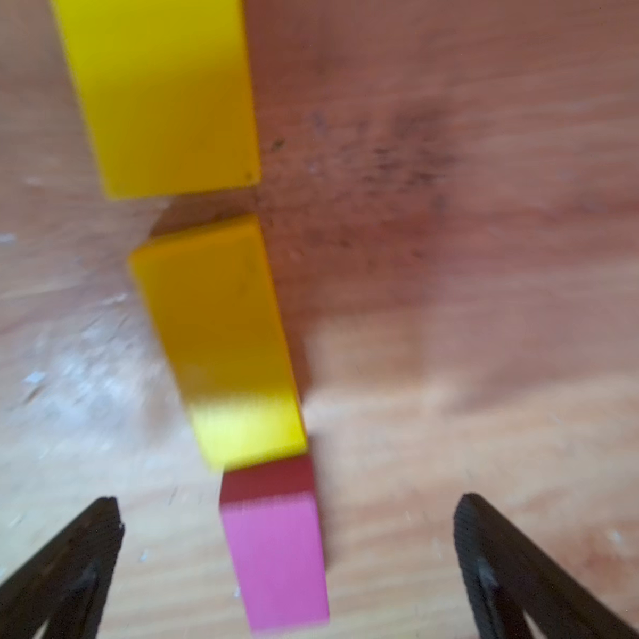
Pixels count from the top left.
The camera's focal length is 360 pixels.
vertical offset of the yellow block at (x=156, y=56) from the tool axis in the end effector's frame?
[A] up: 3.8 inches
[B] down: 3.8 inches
A
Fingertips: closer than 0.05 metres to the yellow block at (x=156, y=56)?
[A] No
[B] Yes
A
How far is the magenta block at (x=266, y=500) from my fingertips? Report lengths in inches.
0.4 inches
